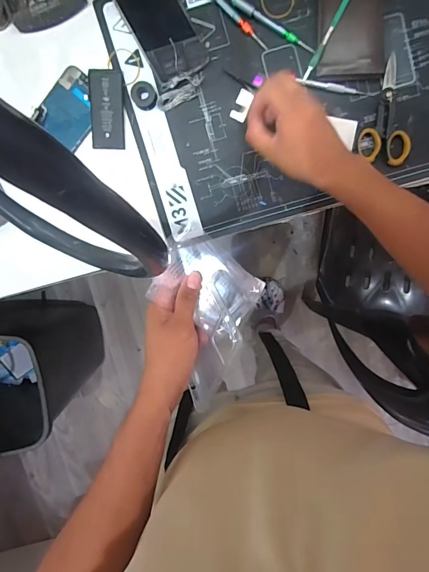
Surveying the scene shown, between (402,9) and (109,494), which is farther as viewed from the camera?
(402,9)

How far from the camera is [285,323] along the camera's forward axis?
1298mm

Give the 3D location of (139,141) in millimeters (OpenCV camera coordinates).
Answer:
(-101, -196, 505)

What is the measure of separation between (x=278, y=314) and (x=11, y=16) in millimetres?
1021

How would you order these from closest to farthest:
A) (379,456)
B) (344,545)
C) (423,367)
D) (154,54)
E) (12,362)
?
(344,545), (379,456), (154,54), (423,367), (12,362)

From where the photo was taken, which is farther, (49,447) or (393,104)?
(49,447)

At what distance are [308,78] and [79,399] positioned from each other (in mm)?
1266

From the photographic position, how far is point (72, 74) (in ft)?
1.64

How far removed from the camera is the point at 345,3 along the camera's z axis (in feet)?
1.45

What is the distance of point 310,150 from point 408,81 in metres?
0.21

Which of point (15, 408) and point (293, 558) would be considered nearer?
point (293, 558)

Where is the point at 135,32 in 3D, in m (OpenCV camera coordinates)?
(-0.099, -0.322, 0.473)

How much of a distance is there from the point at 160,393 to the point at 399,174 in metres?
0.42

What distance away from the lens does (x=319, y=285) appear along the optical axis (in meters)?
0.87

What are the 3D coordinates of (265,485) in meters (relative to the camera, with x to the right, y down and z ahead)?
(0.038, 0.147, 0.266)

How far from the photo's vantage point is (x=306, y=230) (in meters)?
1.26

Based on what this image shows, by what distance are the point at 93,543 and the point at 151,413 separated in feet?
0.40

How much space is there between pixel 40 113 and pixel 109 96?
9.7cm

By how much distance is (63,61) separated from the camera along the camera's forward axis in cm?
51.7

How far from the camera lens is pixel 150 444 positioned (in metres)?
0.38

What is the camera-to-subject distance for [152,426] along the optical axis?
15.12 inches

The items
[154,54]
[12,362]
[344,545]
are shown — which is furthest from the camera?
[12,362]

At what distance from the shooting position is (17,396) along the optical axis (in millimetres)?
1332
